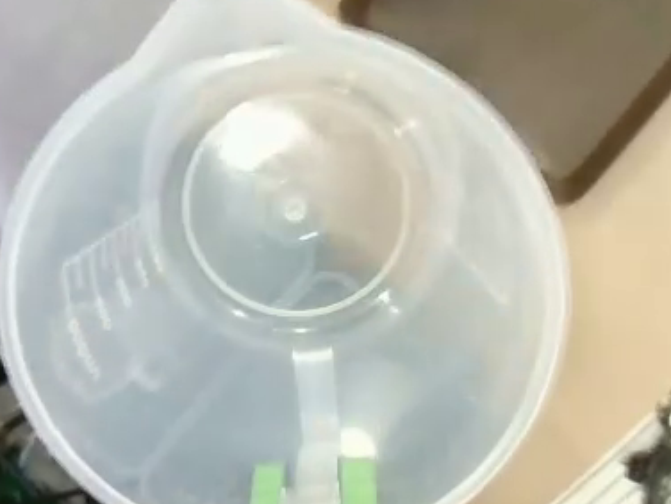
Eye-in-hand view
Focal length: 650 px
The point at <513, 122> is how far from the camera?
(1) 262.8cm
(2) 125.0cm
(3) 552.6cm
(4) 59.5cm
4
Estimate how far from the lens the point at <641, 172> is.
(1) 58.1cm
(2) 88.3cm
1
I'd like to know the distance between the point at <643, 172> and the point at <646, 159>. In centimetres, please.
1.3cm
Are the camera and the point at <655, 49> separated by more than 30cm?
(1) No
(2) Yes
2
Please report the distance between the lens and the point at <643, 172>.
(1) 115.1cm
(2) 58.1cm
2
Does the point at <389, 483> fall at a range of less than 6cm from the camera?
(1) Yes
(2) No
2
